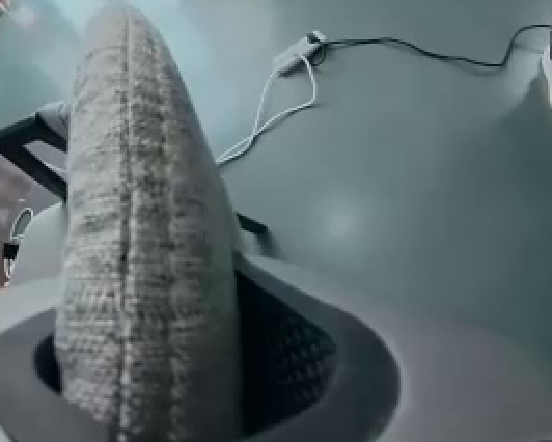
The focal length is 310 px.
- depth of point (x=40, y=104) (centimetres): 126.4
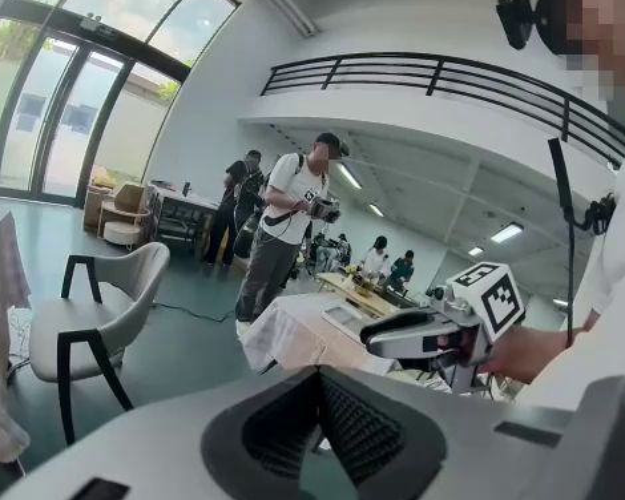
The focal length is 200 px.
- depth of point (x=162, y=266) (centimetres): 58.7
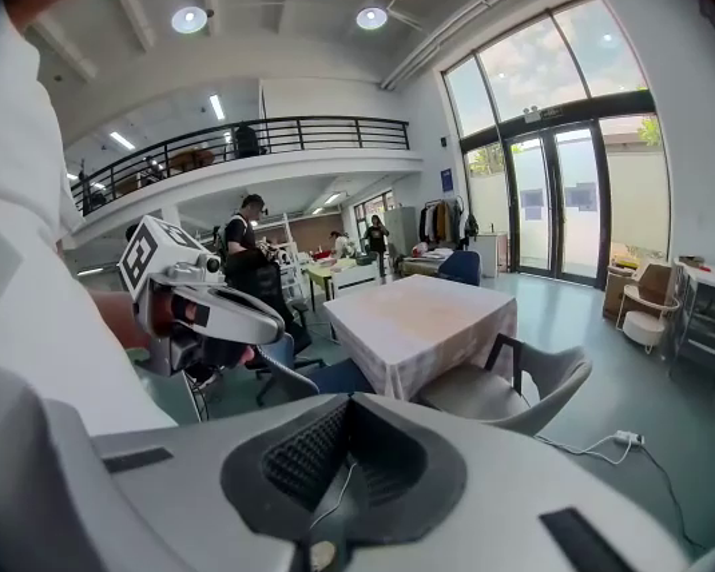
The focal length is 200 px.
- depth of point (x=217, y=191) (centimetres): 281.6
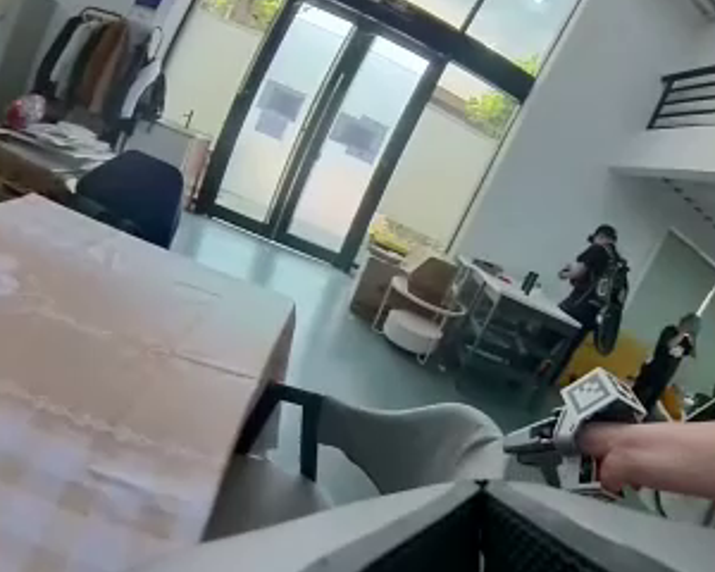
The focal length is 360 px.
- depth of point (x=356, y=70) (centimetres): 347.8
